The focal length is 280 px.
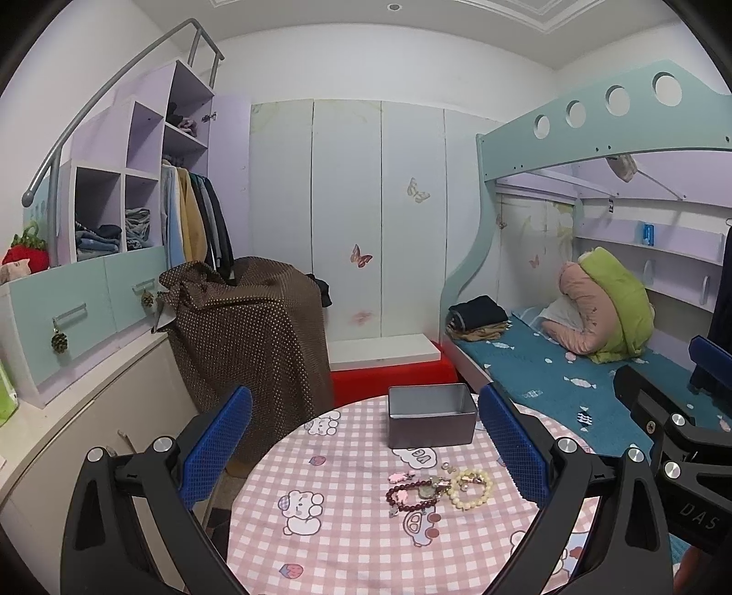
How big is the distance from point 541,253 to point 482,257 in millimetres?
530

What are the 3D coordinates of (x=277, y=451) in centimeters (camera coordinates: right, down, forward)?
(-15.2, 24.6, 42.1)

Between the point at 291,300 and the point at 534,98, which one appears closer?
the point at 291,300

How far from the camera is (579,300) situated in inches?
49.95

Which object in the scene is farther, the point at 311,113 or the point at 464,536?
the point at 311,113

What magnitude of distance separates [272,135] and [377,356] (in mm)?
1411

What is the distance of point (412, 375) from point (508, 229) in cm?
115.3

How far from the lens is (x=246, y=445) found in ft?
3.13

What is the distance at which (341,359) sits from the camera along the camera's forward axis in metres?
1.48

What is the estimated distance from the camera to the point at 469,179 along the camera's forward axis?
5.186ft

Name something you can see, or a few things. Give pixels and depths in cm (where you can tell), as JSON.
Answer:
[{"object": "bunk bed", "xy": [572, 366], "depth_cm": 112.6}, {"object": "white board", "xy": [385, 350], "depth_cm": 158.0}, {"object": "round pink-checked table", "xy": [347, 540], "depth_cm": 25.8}, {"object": "dark red bead bracelet", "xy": [410, 491]}, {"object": "cream bead bracelet", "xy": [470, 490]}, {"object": "brown dotted cloth", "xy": [247, 329], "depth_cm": 86.1}]

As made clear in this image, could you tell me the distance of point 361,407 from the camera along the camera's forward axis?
55.2cm

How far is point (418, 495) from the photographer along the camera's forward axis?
32.6 centimetres

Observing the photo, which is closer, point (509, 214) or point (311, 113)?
point (311, 113)

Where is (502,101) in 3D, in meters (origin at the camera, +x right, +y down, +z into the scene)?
(0.963, -1.464, 1.461)

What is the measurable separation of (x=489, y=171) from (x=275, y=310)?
1459 millimetres

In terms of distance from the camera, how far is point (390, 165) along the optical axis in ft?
4.97

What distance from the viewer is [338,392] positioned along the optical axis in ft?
4.66
